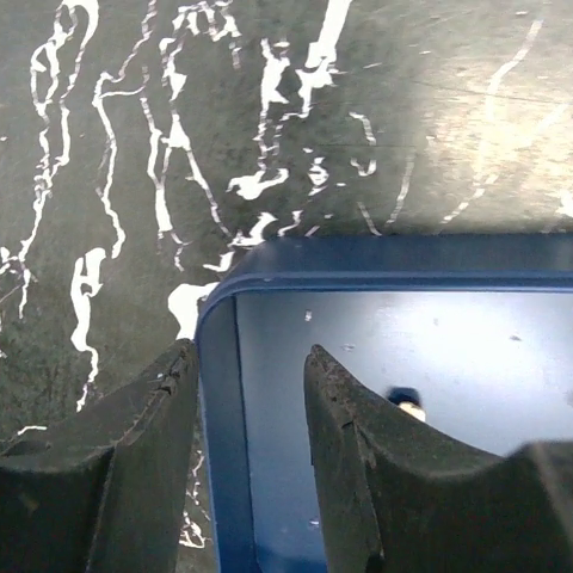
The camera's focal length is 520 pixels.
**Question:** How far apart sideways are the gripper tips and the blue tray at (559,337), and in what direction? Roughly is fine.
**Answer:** right: 115 mm

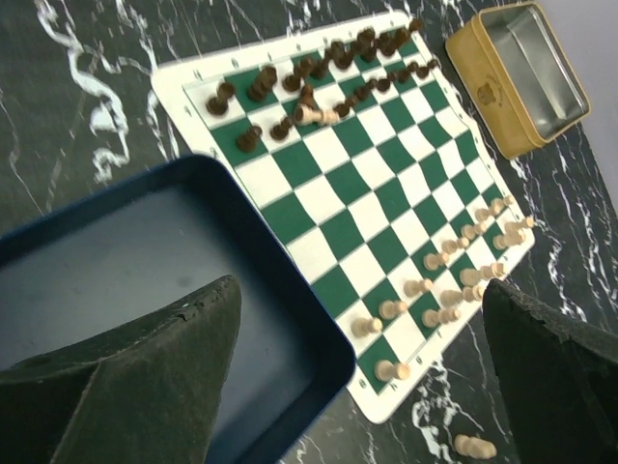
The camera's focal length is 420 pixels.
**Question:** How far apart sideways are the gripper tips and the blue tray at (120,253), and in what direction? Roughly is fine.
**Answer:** left: 159 mm

